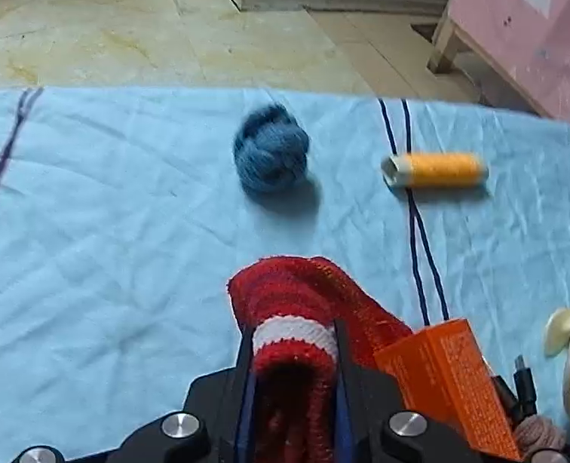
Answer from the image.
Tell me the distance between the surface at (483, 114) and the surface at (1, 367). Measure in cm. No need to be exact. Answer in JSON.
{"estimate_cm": 30}
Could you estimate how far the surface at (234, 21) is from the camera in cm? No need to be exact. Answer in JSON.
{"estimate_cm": 184}
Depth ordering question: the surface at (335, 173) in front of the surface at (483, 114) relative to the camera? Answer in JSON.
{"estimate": true}
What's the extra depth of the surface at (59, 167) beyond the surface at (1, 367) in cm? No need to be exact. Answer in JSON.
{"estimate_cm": 6}
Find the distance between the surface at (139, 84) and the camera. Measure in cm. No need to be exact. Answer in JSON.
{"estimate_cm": 148}
